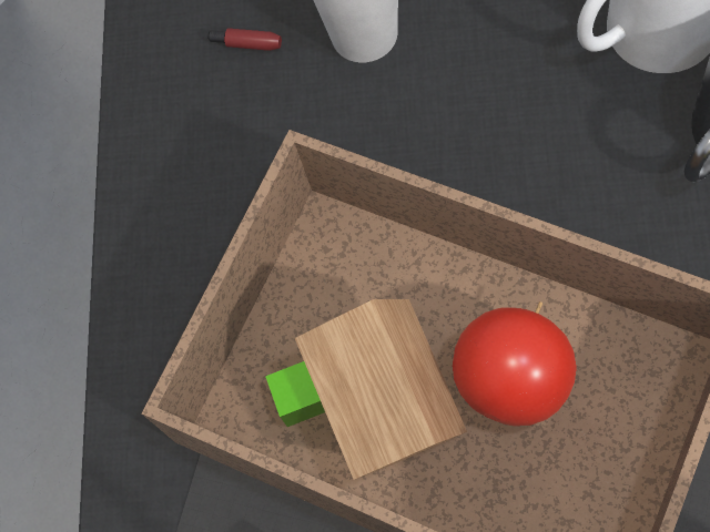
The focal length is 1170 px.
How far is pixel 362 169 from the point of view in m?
0.73

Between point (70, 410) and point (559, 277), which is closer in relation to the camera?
point (559, 277)

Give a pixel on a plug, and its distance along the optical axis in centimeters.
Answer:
(246, 39), 84.6 centimeters

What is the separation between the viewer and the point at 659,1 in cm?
73.5

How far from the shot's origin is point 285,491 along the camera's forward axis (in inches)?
28.75

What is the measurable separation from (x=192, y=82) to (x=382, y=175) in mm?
202

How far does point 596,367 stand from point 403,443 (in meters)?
0.15

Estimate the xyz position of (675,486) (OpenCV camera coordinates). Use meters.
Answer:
(0.174, 0.120, 0.637)

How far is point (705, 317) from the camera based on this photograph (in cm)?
70.5

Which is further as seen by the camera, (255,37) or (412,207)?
(255,37)

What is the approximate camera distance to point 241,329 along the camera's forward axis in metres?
0.77

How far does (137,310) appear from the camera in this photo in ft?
2.60

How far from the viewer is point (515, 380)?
2.192 feet

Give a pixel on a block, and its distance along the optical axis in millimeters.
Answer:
(379, 385), 661 millimeters

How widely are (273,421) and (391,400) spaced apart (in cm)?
11.8

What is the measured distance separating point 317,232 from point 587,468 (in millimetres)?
235

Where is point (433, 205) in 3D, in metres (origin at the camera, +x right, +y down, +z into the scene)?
(0.049, -0.038, 0.733)

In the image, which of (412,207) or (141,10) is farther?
(141,10)

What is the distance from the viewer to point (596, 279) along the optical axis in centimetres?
72.6
